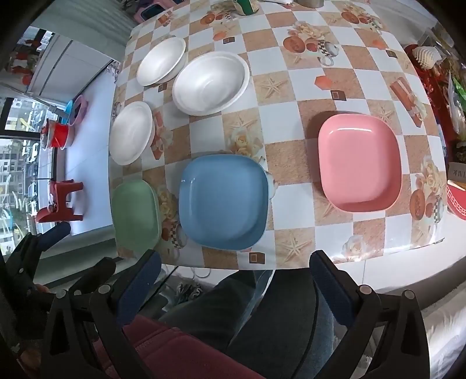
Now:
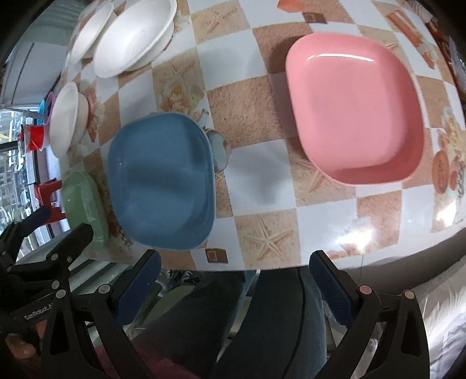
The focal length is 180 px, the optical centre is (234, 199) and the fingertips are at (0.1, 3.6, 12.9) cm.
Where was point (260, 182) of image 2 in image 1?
[294, 209]
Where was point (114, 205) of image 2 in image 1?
[179, 214]
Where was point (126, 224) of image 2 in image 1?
[189, 228]
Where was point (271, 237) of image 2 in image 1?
[297, 245]
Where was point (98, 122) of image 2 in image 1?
[164, 144]
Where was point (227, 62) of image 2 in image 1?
[279, 125]
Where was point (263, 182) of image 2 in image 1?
[296, 209]
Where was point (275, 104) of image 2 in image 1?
[307, 160]
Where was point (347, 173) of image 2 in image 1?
[348, 205]
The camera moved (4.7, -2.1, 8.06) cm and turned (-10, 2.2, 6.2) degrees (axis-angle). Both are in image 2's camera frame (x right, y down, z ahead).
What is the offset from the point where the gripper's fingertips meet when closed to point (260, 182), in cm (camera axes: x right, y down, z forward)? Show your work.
Same point in image 1: (294, 209)
Lens distortion: too large to triangulate
Depth by eye ≈ 14.9 cm
Right of the camera = (x - centre x) · depth / focal length = (260 - 234) · 14.9 / 180 = 2.2 cm
Down from the camera = (y - centre y) · depth / focal length = (182 - 199) · 14.9 / 180 = -1.4 cm
Offset = (right, down, depth) - fingertips = (2.2, -1.4, 14.9) - (0.1, 3.6, 12.9) = (2.1, -5.0, 2.0) cm
Between the fingers? no
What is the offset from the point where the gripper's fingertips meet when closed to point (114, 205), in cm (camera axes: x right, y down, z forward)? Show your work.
Same point in image 1: (179, 214)
Lens distortion: too large to triangulate
Depth by eye ≈ 18.7 cm
Right of the camera ≈ -15.0 cm
Down from the camera ≈ 0.8 cm
Offset = (right, down, depth) - fingertips = (-15.0, 0.8, 18.7) - (0.1, 3.6, 12.9) = (-15.1, -2.8, 5.8) cm
Between the fingers? no
